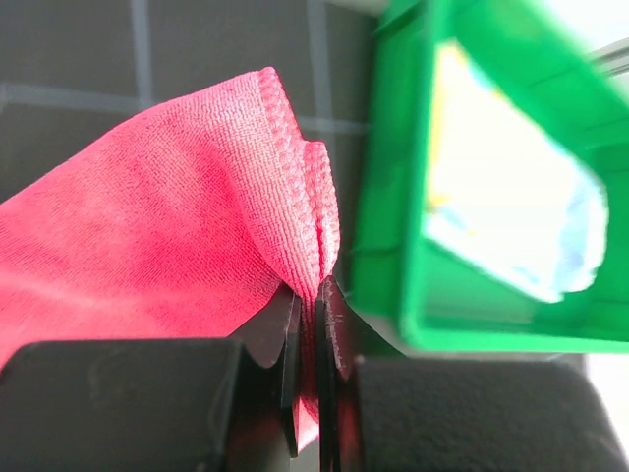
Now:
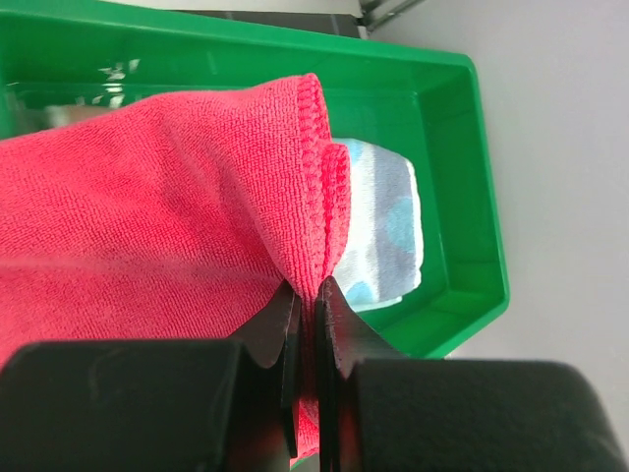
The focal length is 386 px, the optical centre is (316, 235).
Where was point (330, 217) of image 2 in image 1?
moved
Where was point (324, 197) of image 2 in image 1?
moved
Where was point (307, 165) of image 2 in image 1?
moved
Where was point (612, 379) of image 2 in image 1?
out of view
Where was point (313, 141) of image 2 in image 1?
moved
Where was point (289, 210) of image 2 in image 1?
moved
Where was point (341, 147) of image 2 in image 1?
moved
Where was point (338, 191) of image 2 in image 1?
moved
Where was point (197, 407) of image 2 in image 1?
on the gripper
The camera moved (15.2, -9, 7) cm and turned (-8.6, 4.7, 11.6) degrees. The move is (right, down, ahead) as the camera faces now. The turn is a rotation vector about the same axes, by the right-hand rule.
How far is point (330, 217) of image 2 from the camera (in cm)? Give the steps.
In image 1: it moved, so can't triangulate
Estimated depth ≈ 12.4 cm
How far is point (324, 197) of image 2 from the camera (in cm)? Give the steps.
In image 1: it moved, so can't triangulate
Estimated depth ≈ 12.4 cm
